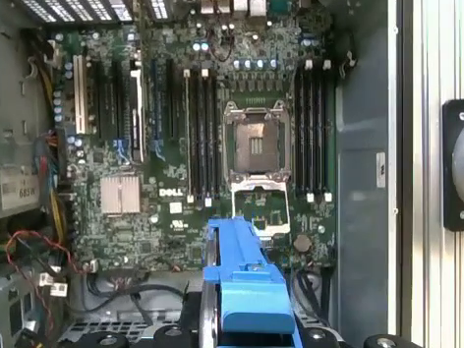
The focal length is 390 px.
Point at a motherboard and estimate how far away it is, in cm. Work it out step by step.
Position in the image: (195, 120)
Endpoints: (66, 141), (333, 131)
Size in the image = √((333 − 66)² + (141 − 131)²) = 267 px
Physical size ≈ 30.5 cm
Distance = focal length × physical size / size in the image = 390 × 30.5 / 267 = 44.6 cm
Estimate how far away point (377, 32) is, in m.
0.330
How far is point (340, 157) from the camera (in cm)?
44.3
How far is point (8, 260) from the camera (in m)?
0.363
